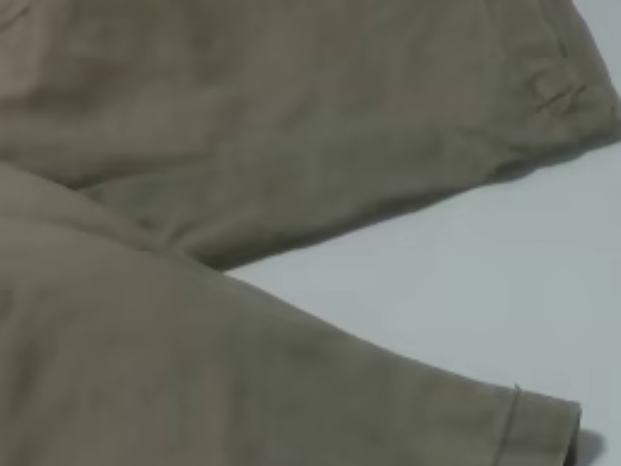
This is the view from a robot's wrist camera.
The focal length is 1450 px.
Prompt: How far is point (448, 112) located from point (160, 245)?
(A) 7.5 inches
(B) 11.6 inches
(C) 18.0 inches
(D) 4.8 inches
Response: (D) 4.8 inches

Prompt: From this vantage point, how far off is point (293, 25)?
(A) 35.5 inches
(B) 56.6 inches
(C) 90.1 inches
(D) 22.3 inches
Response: (D) 22.3 inches

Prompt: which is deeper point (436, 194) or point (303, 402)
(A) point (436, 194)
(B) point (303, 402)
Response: (A) point (436, 194)

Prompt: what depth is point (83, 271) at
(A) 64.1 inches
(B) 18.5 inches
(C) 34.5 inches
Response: (B) 18.5 inches

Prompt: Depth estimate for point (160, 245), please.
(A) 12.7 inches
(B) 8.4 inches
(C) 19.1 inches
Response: (C) 19.1 inches

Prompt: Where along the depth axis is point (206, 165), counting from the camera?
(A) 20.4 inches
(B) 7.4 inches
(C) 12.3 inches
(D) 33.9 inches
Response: (A) 20.4 inches

